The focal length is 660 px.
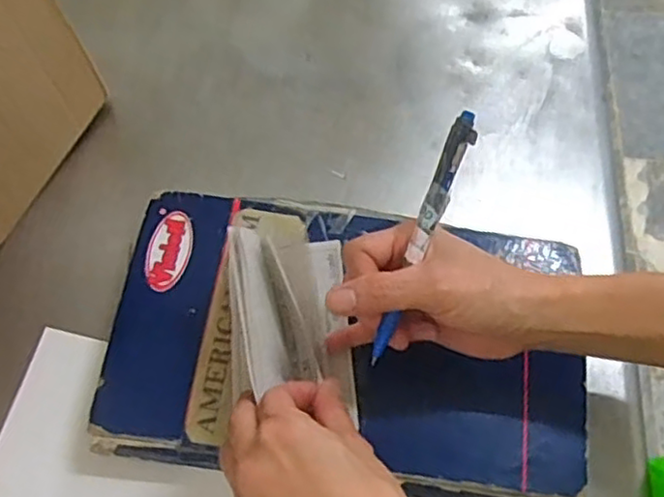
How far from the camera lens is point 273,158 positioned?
46.8 cm

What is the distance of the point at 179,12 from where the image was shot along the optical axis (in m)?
0.535

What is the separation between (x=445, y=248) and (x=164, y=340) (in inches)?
6.76

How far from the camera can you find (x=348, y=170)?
46.9cm

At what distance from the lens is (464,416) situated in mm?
377

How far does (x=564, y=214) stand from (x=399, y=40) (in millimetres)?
187

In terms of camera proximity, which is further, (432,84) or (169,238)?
(432,84)

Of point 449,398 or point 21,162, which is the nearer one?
point 449,398

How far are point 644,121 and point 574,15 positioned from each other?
3.207 ft

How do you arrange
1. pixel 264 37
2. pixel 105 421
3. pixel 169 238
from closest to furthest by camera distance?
pixel 105 421 → pixel 169 238 → pixel 264 37

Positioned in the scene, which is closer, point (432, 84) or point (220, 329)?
point (220, 329)

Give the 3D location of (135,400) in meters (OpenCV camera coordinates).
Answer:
(-0.110, 0.086, 0.372)

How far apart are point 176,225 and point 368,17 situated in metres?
0.242

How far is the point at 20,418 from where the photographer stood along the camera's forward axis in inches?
15.23

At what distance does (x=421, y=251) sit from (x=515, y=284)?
50 millimetres

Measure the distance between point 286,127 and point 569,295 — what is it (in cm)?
24.1

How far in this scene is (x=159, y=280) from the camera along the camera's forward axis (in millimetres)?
400

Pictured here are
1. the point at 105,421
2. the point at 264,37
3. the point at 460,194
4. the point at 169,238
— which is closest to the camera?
the point at 105,421

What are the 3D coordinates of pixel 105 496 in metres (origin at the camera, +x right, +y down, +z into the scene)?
(-0.129, 0.141, 0.376)

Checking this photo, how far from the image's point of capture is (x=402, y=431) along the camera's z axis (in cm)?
37.3

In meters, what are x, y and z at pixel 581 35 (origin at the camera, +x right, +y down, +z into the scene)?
(0.203, -0.174, 0.538)

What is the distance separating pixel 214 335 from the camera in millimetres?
386

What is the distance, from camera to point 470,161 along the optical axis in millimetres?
479
